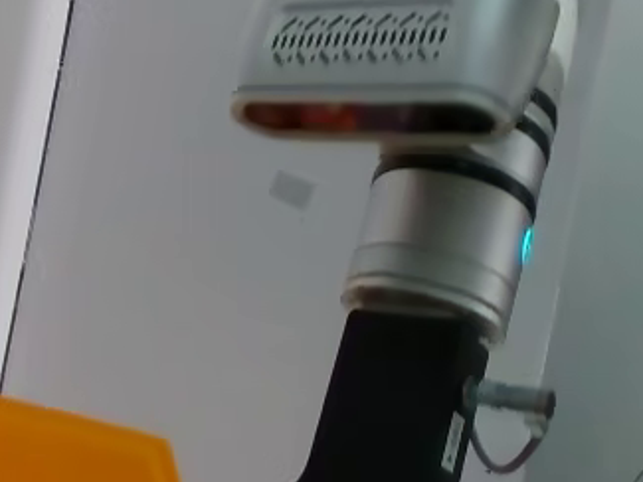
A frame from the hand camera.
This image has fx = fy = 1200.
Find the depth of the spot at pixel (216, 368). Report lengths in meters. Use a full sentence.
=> In this image, the depth of the spot at pixel (216, 368) is roughly 0.879 meters.
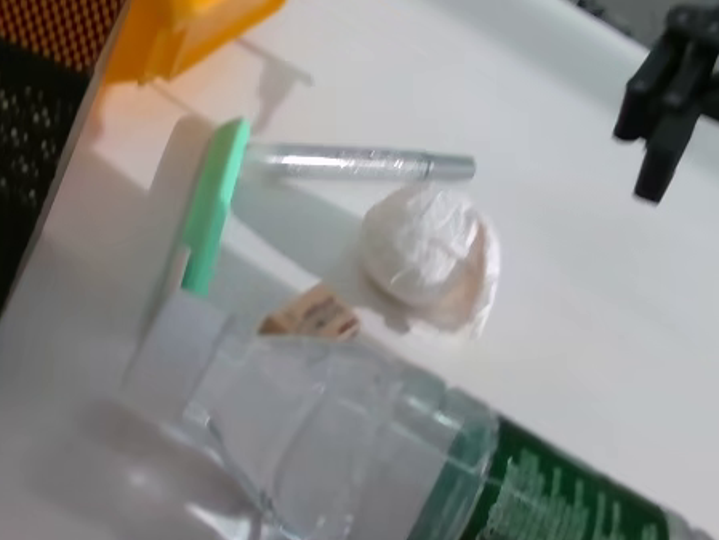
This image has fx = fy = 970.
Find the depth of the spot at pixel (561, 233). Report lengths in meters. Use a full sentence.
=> In this image, the depth of the spot at pixel (561, 233) is roughly 0.482 meters.
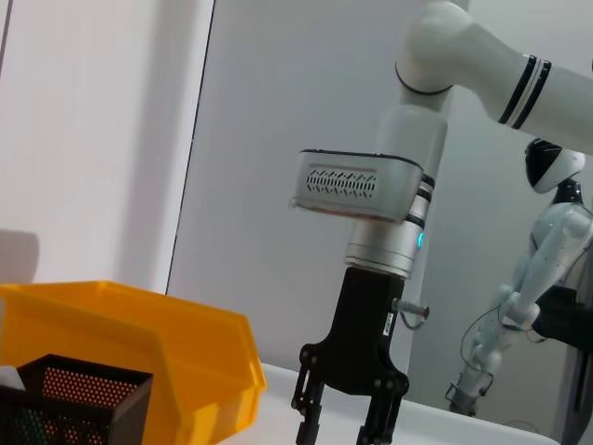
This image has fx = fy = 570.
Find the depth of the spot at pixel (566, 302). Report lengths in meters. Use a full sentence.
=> In this image, the depth of the spot at pixel (566, 302) is roughly 1.757 meters.
